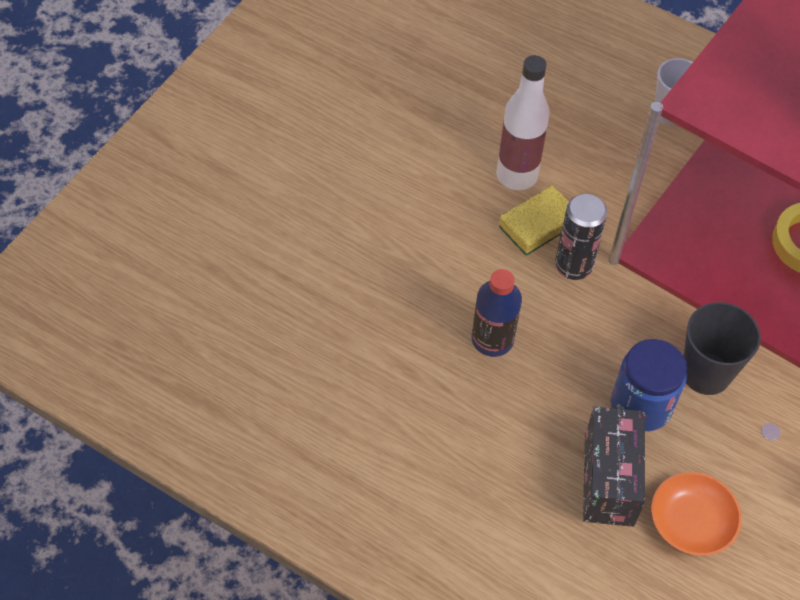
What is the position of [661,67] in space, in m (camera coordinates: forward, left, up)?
(1.985, -0.375, 0.333)

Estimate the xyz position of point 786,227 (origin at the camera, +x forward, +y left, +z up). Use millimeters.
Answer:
(1898, -530, 99)

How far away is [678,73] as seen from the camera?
79.27 inches

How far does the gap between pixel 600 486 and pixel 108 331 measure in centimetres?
67.2

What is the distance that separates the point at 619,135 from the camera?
2.024 m

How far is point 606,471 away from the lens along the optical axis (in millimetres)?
1649

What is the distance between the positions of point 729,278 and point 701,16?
1714 mm

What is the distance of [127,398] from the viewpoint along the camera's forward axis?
5.808 feet

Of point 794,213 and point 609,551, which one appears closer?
point 609,551

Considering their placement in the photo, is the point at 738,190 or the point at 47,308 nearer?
the point at 47,308

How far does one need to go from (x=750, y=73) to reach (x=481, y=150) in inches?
18.06

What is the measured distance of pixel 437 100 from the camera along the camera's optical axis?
6.725ft

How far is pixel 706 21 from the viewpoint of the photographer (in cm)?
341.9

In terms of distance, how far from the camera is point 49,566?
103.09 inches

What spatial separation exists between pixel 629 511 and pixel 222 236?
2.199 feet

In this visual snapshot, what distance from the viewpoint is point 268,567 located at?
2.629 meters
